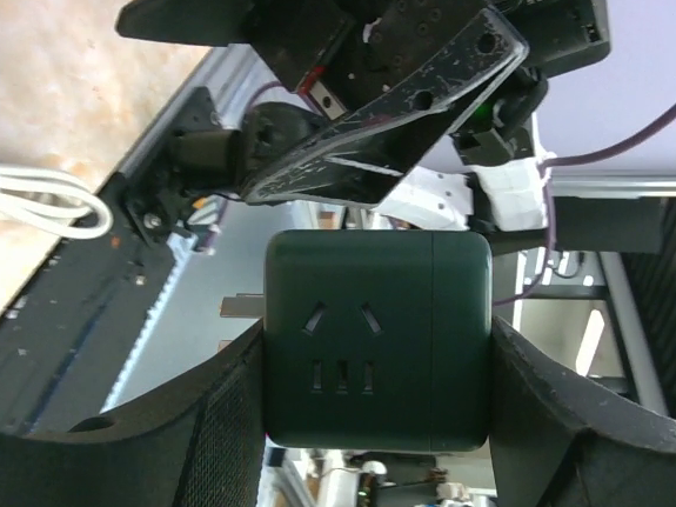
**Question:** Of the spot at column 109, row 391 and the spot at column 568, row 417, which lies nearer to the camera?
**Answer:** the spot at column 568, row 417

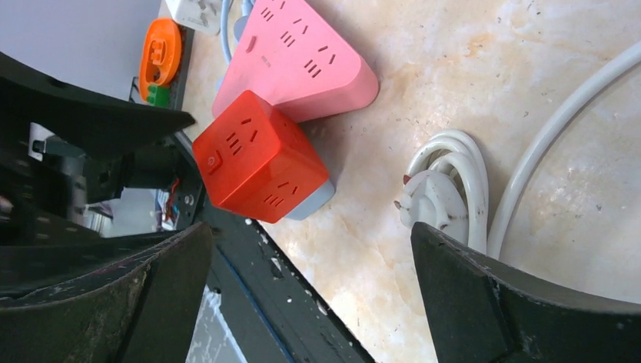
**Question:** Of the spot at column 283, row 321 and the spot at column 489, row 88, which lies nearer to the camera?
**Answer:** the spot at column 489, row 88

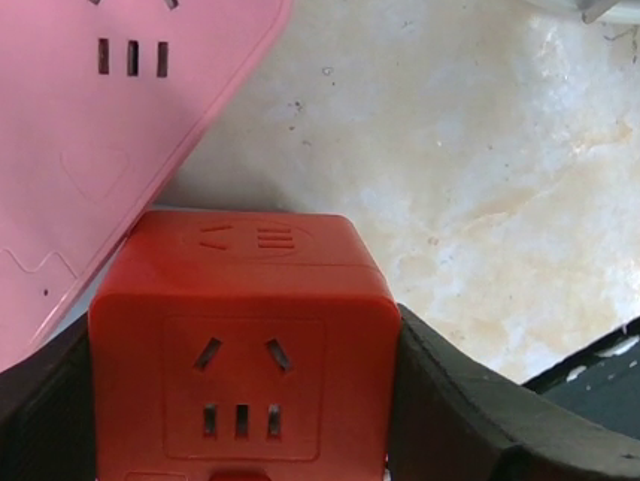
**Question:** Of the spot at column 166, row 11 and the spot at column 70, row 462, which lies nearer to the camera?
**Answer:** the spot at column 70, row 462

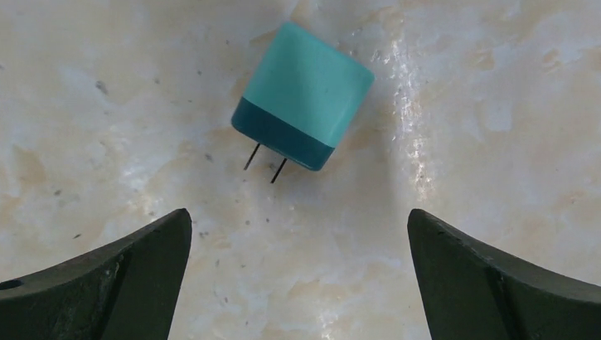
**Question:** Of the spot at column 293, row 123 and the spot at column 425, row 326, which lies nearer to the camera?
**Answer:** the spot at column 293, row 123

